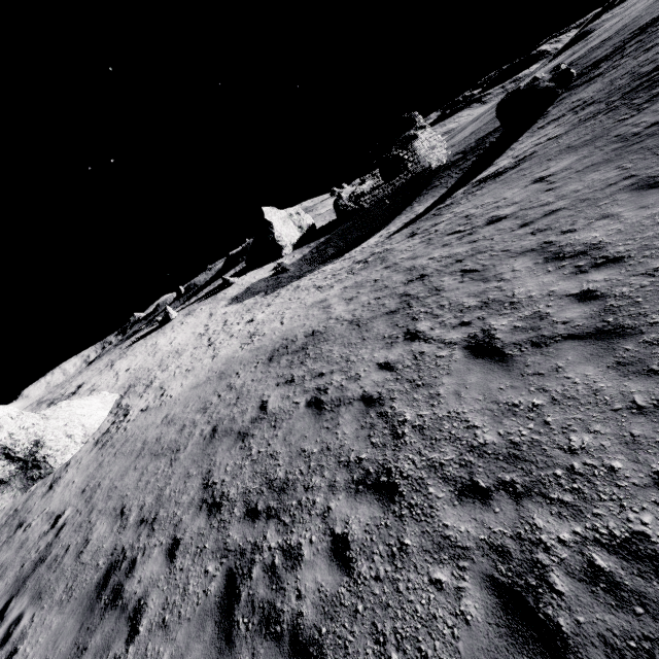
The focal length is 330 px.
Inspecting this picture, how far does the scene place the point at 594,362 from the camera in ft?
15.2

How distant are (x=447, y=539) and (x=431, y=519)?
316 mm

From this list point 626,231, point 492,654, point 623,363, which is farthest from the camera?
point 626,231

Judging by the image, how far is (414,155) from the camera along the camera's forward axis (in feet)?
121

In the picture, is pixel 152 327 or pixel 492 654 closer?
pixel 492 654

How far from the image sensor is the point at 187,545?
21.3 feet

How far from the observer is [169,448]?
36.3 feet

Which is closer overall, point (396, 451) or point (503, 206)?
point (396, 451)

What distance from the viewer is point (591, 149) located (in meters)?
12.0

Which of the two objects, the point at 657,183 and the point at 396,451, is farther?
the point at 657,183

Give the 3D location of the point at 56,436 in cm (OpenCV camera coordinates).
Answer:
(-1289, 502, 1553)

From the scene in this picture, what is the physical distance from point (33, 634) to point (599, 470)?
35.6 feet

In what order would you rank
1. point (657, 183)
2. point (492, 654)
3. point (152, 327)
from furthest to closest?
point (152, 327)
point (657, 183)
point (492, 654)

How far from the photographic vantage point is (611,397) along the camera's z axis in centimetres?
410

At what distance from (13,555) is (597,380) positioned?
1604cm

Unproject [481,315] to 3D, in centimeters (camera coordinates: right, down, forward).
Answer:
(336, -31, 729)

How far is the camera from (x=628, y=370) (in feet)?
13.9

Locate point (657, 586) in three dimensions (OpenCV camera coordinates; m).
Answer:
(2.65, 2.07, 2.66)

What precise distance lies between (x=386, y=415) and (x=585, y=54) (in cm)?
5344

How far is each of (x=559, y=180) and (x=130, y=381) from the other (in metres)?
26.3

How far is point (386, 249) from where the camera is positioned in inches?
837

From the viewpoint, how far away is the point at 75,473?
13578 mm

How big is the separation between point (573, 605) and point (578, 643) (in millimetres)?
253
